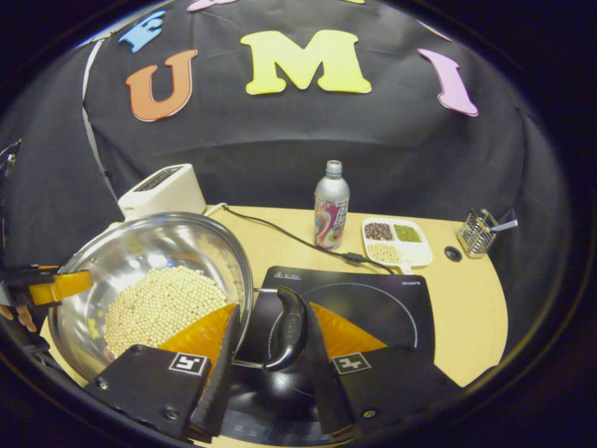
Find the real distance, not the image one, between the induction cooktop at 366,305 and the bottle at 331,213.
(1) 36.6 centimeters
(2) 70.0 centimeters
(3) 19.2 centimeters
(4) 133.9 centimeters

(3) 19.2 centimeters

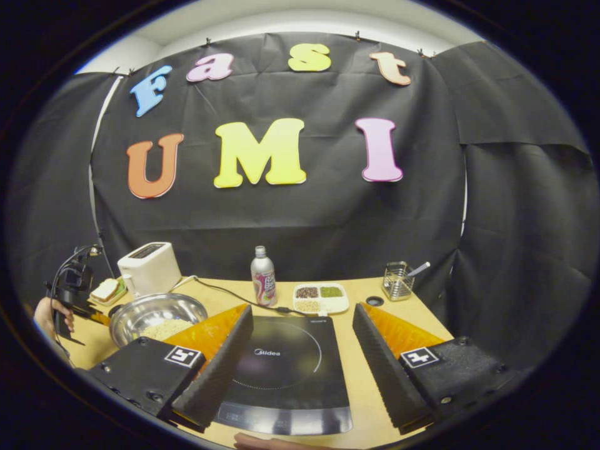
Find the real distance, not the image one, between the induction cooktop at 288,369 and the spot at pixel 331,179.
(1) 150.0 centimeters
(2) 68.2 centimeters
(3) 329.8 centimeters

(2) 68.2 centimeters

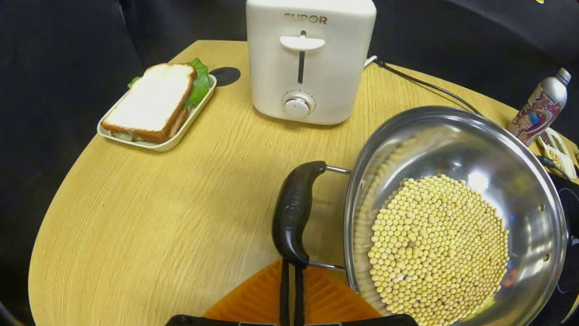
Find the real distance, not the image one, between the soybeans at 439,250 and the pot at 456,225.
(1) 1.9 centimeters
(2) 3.8 centimeters
(3) 0.9 centimeters
(4) 7.8 centimeters

(2) 3.8 centimeters

